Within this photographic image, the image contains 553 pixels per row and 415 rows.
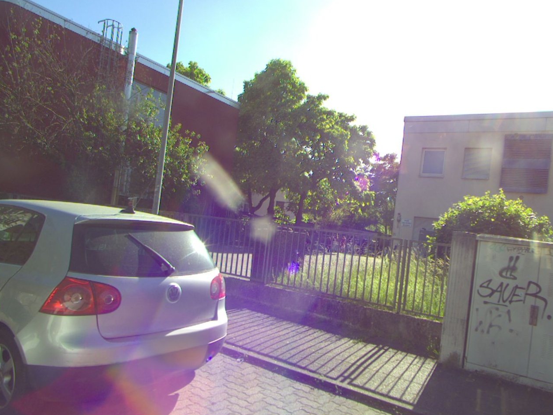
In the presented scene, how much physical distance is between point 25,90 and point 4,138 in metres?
3.57

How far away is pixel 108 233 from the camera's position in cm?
320

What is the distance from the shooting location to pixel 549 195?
62.7ft

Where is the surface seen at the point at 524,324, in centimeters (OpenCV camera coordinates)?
(277, 125, 452)

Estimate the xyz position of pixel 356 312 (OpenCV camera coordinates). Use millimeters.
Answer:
(1233, 1549, 6446)

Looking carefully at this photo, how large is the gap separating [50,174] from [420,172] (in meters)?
17.9

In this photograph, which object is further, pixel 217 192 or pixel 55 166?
pixel 217 192

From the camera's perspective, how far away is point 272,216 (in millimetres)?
32937

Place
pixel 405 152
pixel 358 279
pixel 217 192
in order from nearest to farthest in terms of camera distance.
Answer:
pixel 358 279, pixel 405 152, pixel 217 192

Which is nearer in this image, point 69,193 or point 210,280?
point 210,280

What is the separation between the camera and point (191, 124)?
2579 cm

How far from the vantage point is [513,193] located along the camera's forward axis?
20.0m

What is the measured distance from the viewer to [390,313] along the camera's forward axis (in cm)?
612

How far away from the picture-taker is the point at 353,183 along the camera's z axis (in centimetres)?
3466

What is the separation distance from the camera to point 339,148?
30239 millimetres

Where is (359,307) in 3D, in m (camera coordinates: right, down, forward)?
(1.28, 1.47, 6.42)

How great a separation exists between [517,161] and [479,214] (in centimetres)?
1270

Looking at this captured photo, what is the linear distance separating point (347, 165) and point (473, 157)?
34.3 feet

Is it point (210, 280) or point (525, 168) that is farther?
point (525, 168)

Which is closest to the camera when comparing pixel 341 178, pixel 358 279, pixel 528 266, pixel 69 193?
pixel 528 266

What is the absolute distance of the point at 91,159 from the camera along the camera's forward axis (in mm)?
18086

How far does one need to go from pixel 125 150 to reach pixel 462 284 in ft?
56.6

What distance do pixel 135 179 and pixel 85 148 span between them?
2.63 meters
